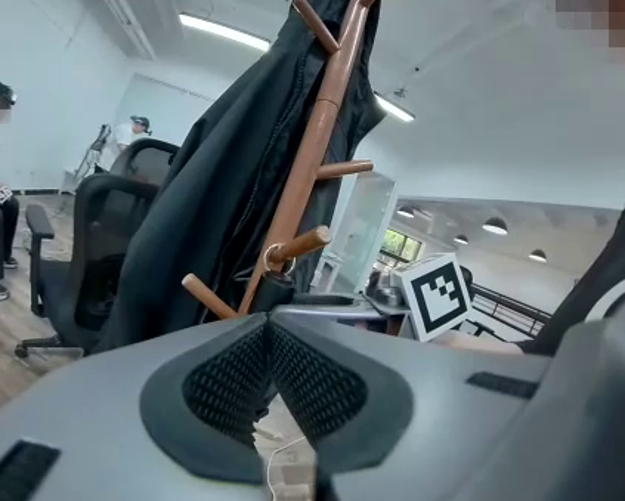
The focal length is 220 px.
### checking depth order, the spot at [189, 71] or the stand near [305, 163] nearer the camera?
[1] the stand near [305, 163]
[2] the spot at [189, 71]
1

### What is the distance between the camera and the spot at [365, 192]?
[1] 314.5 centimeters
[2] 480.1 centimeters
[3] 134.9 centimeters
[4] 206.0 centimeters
2

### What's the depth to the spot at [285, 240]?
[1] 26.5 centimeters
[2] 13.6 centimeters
1

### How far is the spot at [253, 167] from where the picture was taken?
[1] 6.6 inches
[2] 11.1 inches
2

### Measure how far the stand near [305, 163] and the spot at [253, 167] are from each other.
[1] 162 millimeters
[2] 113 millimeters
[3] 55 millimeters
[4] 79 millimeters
4

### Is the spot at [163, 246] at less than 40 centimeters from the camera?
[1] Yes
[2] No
1

